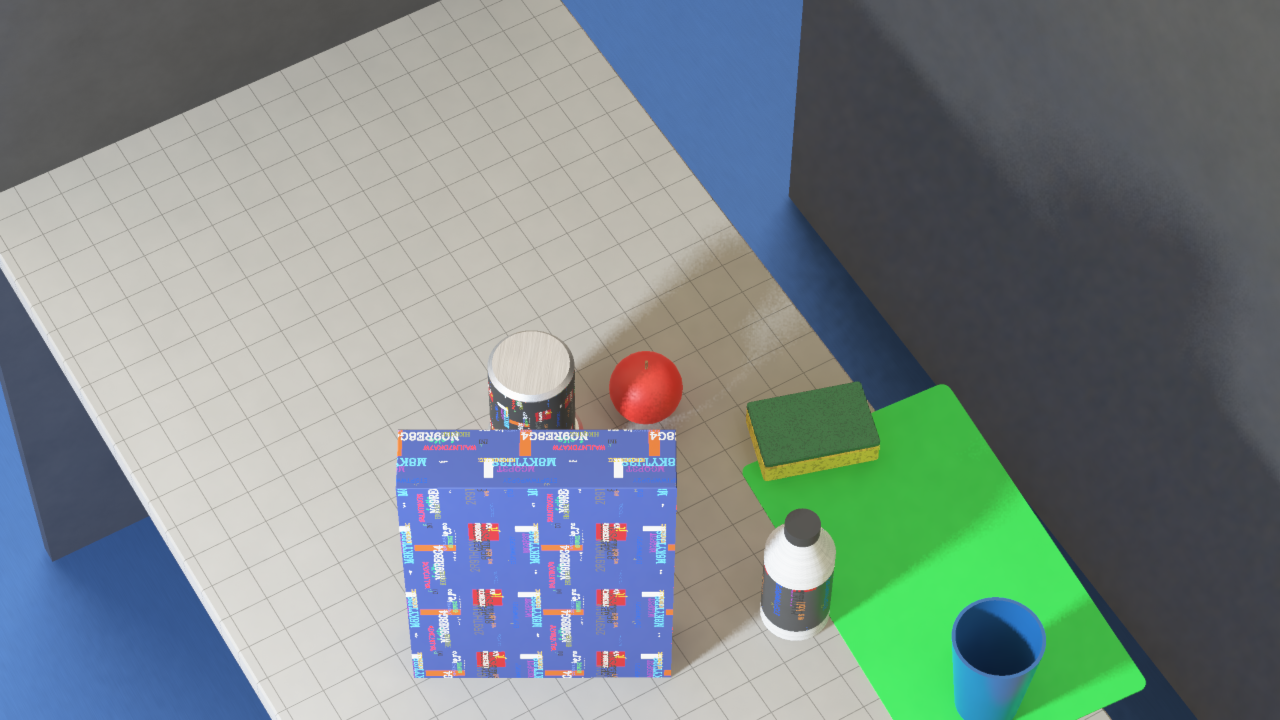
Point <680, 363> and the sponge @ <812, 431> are 0.15 m apart.
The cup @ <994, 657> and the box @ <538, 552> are 0.42 m apart.
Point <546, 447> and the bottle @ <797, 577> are 0.28 m apart.
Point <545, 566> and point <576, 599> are 0.06 m apart.
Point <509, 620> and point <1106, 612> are 1.04 m apart.
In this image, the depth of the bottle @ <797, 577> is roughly 2.71 m.
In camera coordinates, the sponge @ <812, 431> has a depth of 2.88 m.
